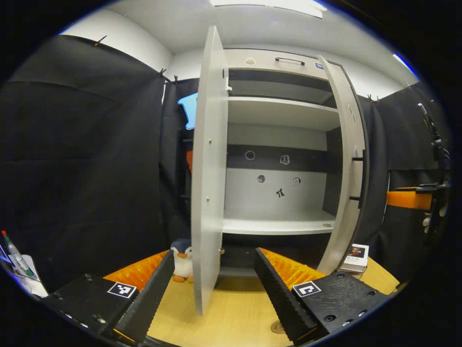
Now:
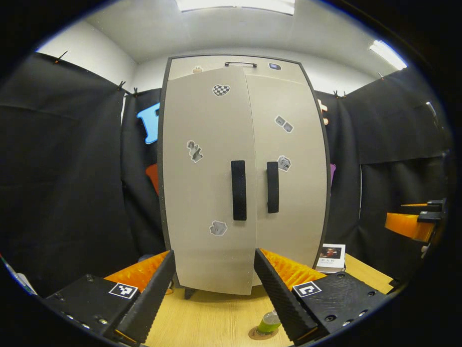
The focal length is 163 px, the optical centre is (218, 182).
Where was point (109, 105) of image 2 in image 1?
[150, 90]
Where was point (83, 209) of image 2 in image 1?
[115, 184]
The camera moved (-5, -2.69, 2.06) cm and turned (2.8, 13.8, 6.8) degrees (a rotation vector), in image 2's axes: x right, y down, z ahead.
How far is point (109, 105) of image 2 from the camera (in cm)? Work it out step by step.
Same point in image 1: (150, 90)
Lens distortion: too large to triangulate
Estimated depth ≈ 68.8 cm
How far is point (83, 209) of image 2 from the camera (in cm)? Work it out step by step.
Same point in image 1: (115, 184)
Lens distortion: too large to triangulate
Estimated depth ≈ 56.4 cm
